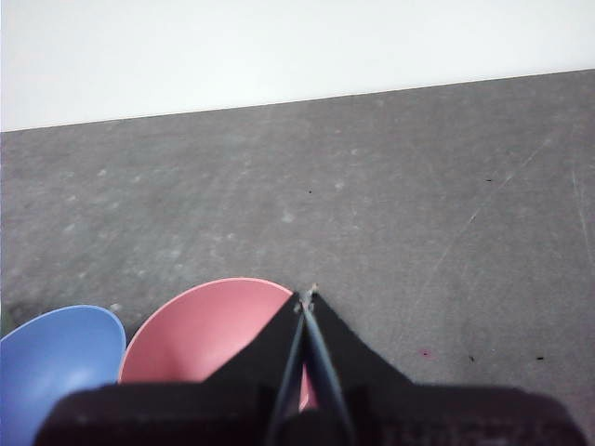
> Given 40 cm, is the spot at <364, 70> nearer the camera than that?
No
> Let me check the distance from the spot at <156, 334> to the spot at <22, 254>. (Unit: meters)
0.335 m
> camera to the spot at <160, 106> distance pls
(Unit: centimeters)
81.1 cm
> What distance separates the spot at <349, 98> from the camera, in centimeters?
74.7 cm
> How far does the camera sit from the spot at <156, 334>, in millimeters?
341 mm
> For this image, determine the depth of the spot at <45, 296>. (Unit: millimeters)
487 mm
